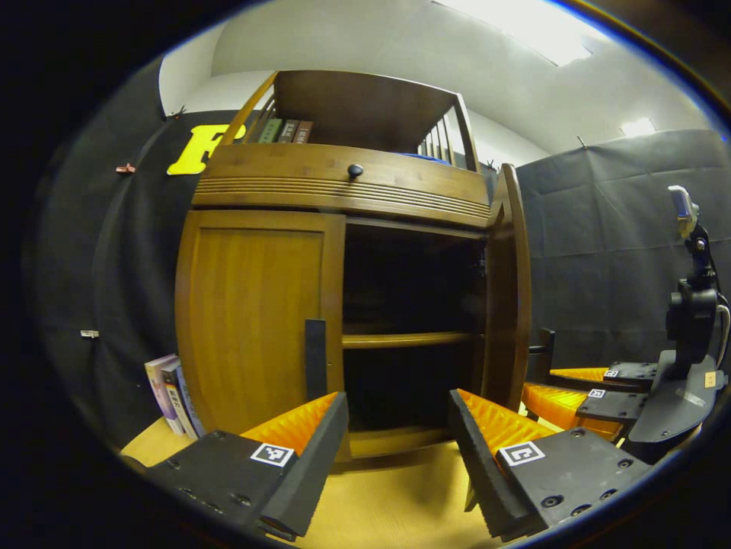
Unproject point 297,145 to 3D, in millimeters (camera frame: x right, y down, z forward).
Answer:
(-136, -273, 387)

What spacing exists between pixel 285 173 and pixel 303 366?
0.36 metres

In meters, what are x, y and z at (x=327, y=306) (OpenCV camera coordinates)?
(-0.058, 0.055, 0.364)

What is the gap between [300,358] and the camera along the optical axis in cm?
34.7

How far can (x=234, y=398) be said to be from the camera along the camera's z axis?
0.31 m

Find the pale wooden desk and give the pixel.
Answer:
(398, 503)

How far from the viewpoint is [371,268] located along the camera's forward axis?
2.463 ft

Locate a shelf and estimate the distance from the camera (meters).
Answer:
(410, 339), 0.387 meters

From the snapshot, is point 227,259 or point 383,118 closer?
point 227,259

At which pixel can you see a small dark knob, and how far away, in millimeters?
(355, 170), 376 millimeters

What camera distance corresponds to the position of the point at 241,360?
1.069ft

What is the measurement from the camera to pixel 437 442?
0.39 m

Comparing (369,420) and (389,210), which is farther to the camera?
(369,420)

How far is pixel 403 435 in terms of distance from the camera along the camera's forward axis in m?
0.44

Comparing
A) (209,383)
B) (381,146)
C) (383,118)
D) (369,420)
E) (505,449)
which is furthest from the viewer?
(381,146)

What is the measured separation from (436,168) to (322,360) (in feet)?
1.45

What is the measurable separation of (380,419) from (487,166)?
1.66 metres

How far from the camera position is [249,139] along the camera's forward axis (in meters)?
0.50

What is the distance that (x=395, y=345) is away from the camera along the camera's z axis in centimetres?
37.9

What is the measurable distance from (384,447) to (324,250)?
46.0 cm
